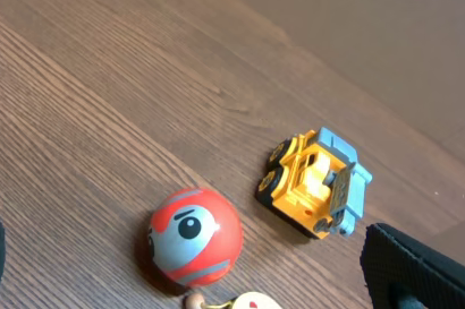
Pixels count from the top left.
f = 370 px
[request] Can you confirm whether the round red toy is wider than 8 cm?
[reply] no
[request] Hey, the place where the yellow toy truck near (314, 183) is: how would the round red toy near (196, 231) have to move to get there, in the camera's left/right, up/down and forward/back? Use cm.
[reply] right: 9.2, up: 1.1, forward: 7.3
